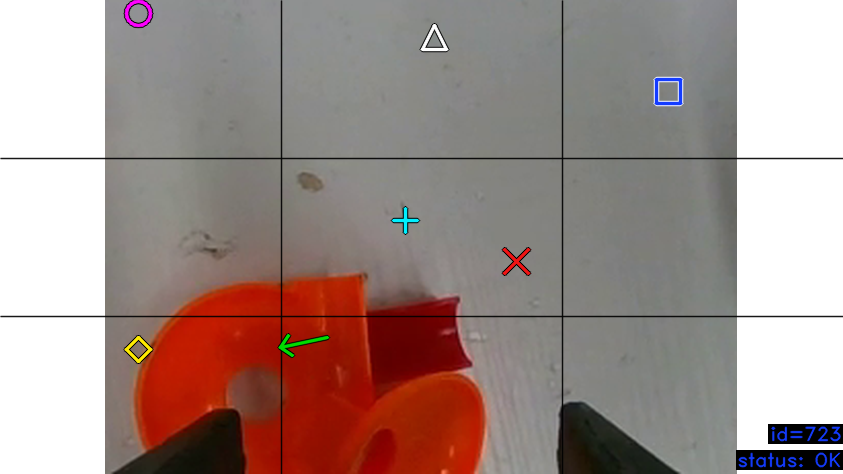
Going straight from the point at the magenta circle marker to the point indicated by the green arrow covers 8.0 cm.
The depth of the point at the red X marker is 19.8 cm.
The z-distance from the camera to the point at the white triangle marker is 19.8 cm.
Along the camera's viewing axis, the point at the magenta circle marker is 18.3 cm out.
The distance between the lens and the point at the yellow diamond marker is 17.6 cm.
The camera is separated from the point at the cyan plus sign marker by 19.2 cm.
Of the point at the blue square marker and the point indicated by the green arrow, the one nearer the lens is the point indicated by the green arrow.
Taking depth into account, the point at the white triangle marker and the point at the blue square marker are 6.2 cm apart.
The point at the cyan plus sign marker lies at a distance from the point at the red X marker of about 2.9 cm.
